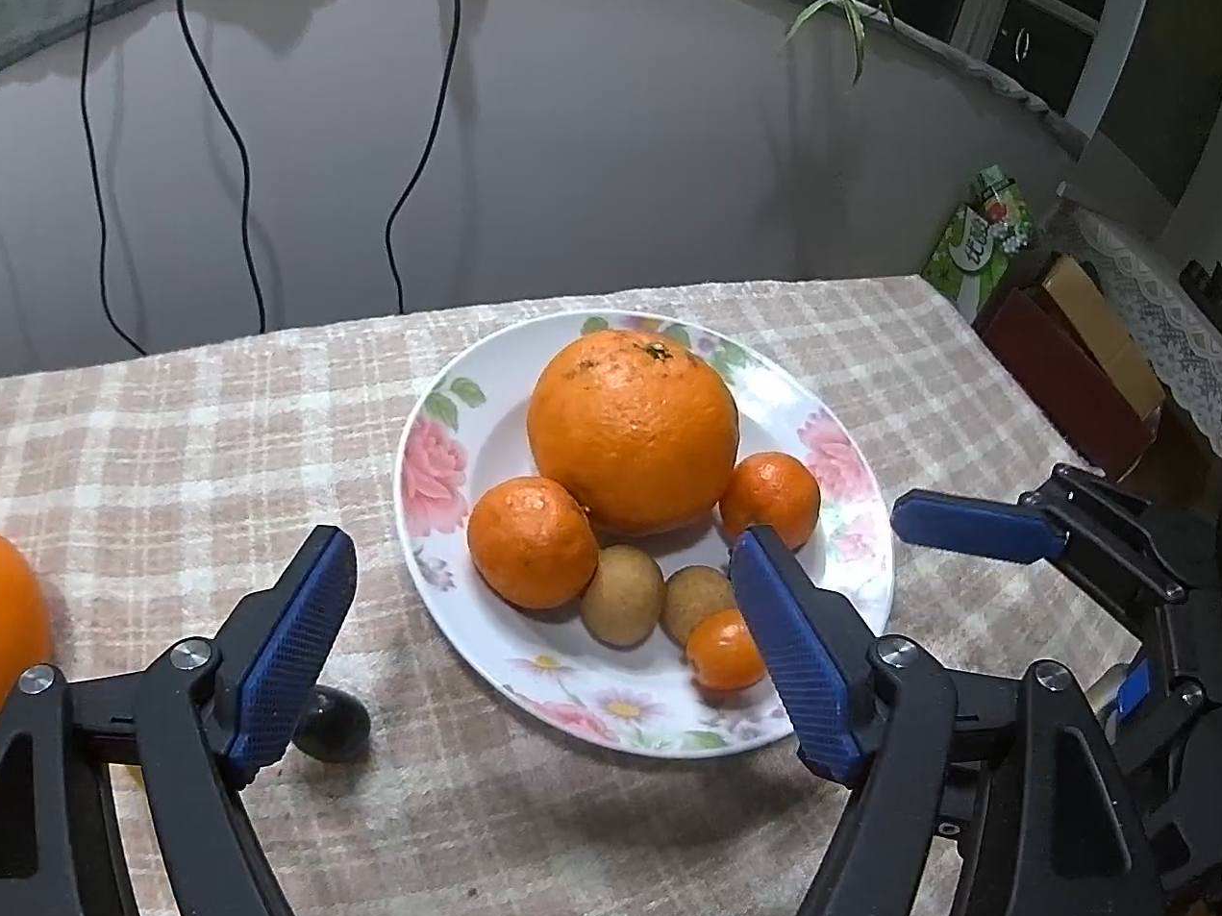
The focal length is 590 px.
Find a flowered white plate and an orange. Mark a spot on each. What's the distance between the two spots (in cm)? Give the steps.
Flowered white plate: pixel (638, 702), depth ≈ 14.7 cm
Orange: pixel (633, 424), depth ≈ 17.5 cm
Difference across the image ≈ 7.8 cm
Depth difference = 17.5 − 14.7 = 2.8 cm
Straight-line distance = √(difference across the image² + depth difference²) = √(7.8² + 2.8²) = 8.3 cm
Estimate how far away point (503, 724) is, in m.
0.16
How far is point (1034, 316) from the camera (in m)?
0.61
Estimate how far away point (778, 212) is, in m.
0.58
